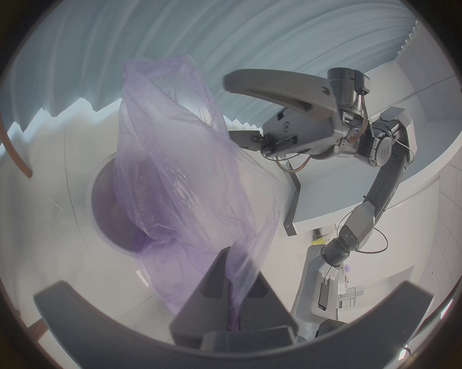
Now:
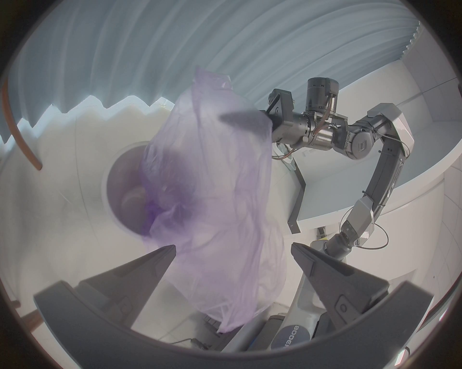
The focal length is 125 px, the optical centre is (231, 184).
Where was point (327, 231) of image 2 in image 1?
[323, 231]
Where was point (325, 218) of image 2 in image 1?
[321, 220]
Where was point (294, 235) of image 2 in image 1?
[290, 237]
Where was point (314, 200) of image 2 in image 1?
[309, 202]
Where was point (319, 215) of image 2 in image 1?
[315, 217]
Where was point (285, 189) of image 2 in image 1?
[281, 191]
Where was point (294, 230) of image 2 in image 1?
[290, 232]
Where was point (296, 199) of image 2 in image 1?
[292, 201]
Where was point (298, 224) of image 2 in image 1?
[294, 226]
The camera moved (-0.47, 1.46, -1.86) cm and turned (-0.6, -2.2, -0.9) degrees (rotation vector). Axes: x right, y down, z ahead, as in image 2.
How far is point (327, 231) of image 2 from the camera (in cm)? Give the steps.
In image 1: (323, 231)
Lens distortion: too large to triangulate
Depth by eye: about 158.9 cm
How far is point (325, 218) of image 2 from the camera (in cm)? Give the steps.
In image 1: (321, 220)
Lens distortion: too large to triangulate
Depth by eye: about 90.1 cm
